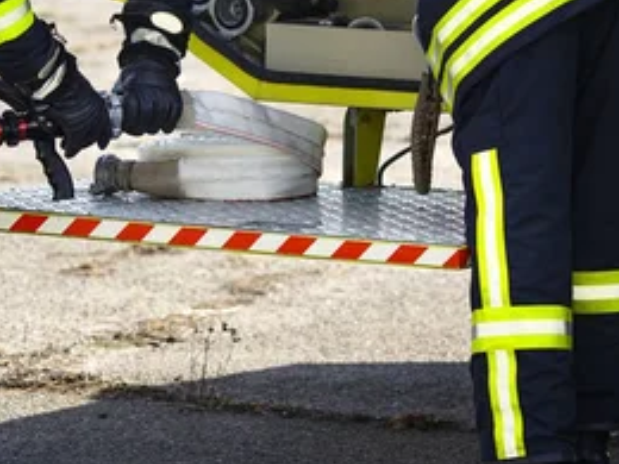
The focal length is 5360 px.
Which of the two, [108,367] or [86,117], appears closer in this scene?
[86,117]

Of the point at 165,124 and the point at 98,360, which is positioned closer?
the point at 165,124

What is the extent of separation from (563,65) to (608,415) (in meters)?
0.87

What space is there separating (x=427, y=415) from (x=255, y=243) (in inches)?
61.5

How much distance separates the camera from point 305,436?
12314mm

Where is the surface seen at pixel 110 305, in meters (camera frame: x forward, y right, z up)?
(15.05, -0.56, -0.21)

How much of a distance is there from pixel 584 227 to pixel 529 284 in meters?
0.40

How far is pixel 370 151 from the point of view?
41.9ft

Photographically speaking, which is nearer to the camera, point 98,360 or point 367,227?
point 367,227

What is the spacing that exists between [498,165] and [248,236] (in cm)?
108

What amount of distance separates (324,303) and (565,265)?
4739mm

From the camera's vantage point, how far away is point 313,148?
1241 cm

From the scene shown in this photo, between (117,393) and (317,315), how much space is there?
71.4 inches

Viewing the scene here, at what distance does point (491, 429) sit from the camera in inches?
409

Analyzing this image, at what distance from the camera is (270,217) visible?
11.8m

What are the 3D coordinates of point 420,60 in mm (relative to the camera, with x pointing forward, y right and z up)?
(11914, 246, 381)

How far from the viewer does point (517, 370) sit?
33.9 ft

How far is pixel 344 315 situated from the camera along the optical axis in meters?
14.8

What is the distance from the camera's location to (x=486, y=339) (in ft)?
34.1

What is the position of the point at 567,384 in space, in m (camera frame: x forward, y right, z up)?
(10.41, 0.50, -0.30)

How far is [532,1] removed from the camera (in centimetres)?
1017
